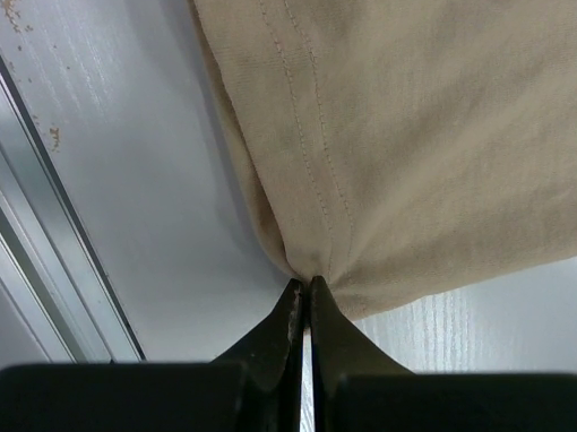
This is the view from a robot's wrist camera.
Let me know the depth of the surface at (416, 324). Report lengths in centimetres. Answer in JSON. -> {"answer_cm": 17.4}
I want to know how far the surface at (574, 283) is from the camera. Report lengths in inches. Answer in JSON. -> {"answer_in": 7.1}
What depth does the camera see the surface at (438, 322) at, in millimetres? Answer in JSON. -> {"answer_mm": 176}
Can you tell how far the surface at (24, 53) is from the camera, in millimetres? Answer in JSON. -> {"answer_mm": 113}
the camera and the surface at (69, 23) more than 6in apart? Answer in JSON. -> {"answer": false}
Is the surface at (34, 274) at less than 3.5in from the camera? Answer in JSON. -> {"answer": false}
